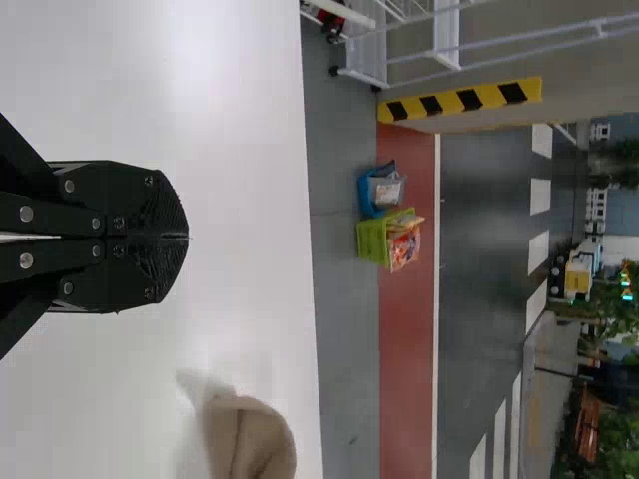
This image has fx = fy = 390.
From where this photo was taken, how far away is the spot at pixel (262, 287)? Answer in a sentence.
=> The spot at pixel (262, 287) sits 41 cm from the camera.
I'm checking: the spot at pixel (437, 16) further than 370 cm from the camera?
=> no
Seen from the camera, which is farther off, the spot at pixel (393, 415) or the spot at pixel (33, 32)? Answer in a sentence.
=> Between the spot at pixel (393, 415) and the spot at pixel (33, 32), the greater distance from the camera belongs to the spot at pixel (393, 415).
Not the pixel distance, the real one: how far is the spot at pixel (262, 287) from the spot at pixel (571, 434)? Answer in a sentence.
=> The segment joining the spot at pixel (262, 287) and the spot at pixel (571, 434) has a length of 1189 cm.
Give me the range from the camera to the spot at pixel (401, 210). Answer in a sentence.
=> The distance from the camera to the spot at pixel (401, 210) comes out to 224 cm.
